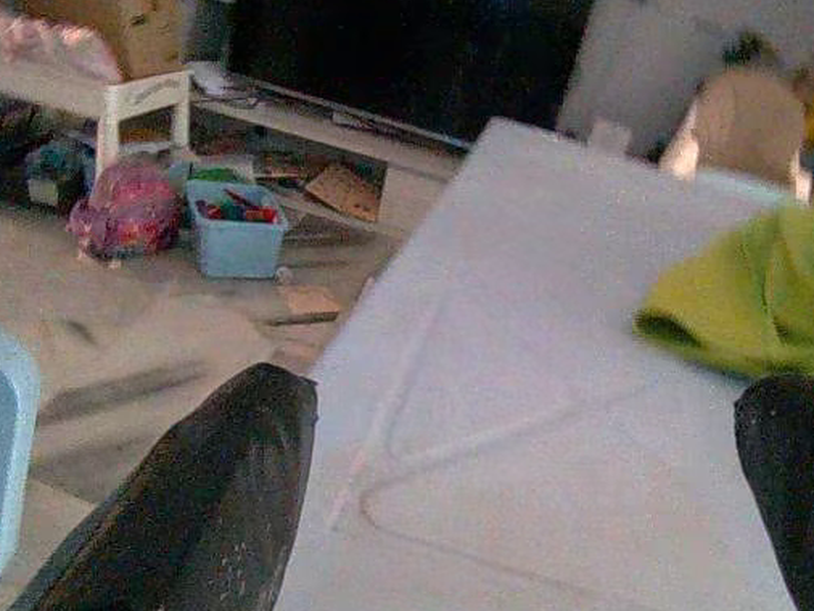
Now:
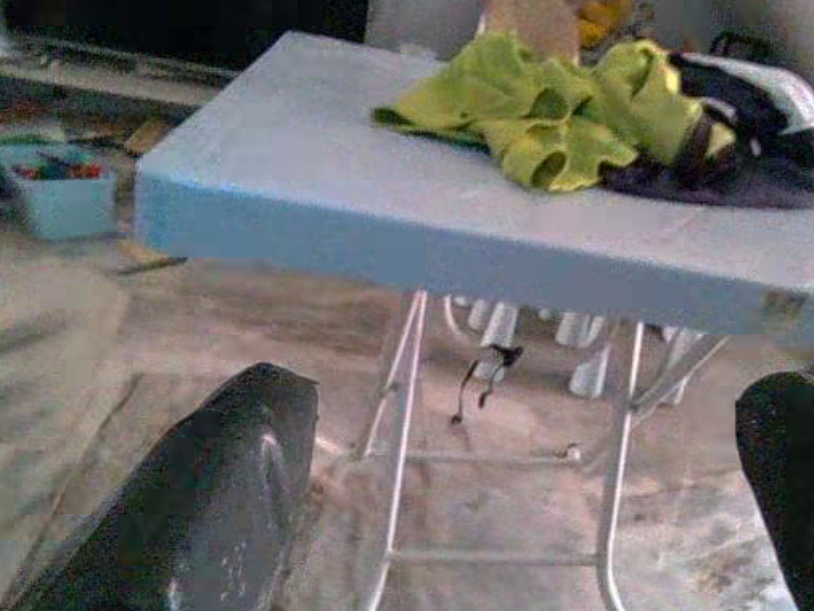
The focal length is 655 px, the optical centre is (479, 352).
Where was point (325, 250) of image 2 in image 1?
out of view
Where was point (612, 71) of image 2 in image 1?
out of view
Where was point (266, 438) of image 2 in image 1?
on the gripper
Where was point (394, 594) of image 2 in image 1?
out of view
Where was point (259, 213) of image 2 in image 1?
out of view
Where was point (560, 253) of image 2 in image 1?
out of view
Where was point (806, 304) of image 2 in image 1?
out of view
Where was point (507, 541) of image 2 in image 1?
out of view
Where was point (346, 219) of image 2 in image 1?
out of view
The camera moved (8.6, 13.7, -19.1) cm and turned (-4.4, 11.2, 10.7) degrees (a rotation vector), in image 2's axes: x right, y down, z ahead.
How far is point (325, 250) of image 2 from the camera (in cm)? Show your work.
In image 1: out of view, so can't triangulate
Depth ≈ 32.7 cm
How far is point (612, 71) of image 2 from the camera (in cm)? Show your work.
In image 1: out of view, so can't triangulate
Depth ≈ 51.0 cm
